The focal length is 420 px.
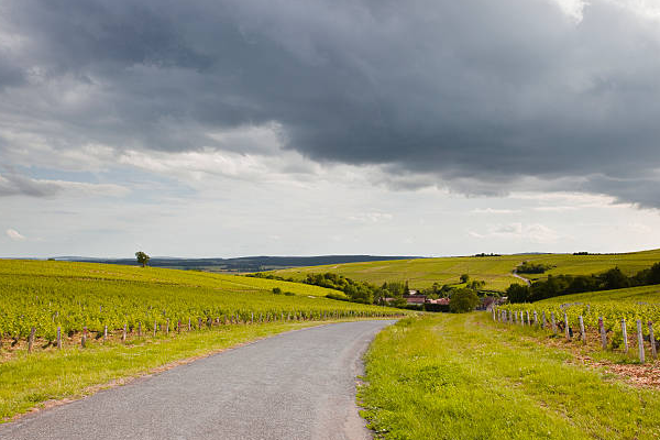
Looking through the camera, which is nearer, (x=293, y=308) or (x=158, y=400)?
(x=158, y=400)

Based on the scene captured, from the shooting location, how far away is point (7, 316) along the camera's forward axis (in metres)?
27.0

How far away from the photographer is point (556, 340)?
958 inches

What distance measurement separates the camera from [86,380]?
44.3 feet

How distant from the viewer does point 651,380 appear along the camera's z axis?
42.6 feet

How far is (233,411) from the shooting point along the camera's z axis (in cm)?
1009

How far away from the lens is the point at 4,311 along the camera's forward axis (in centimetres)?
2969

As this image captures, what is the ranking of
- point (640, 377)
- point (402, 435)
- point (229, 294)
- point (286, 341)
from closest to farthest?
point (402, 435)
point (640, 377)
point (286, 341)
point (229, 294)

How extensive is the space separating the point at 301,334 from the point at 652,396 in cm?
2410

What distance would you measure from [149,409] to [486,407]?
8.15 m

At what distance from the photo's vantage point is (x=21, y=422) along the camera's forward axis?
9109 mm

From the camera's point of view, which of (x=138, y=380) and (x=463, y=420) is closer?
(x=463, y=420)

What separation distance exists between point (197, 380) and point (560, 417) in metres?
10.5

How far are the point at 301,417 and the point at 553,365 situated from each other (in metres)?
10.3

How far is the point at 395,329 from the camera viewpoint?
36155mm

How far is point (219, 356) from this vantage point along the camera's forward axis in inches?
763

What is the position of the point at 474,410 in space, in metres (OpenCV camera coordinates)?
(3.40, 4.49, 9.84)

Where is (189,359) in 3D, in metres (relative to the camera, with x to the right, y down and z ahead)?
(-6.27, 6.24, 18.73)

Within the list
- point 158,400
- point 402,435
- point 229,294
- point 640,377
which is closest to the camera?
point 402,435

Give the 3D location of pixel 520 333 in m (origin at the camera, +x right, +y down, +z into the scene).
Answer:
(13.48, 8.07, 29.60)

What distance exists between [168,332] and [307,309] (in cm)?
3409

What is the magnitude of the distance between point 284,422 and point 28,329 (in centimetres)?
2237
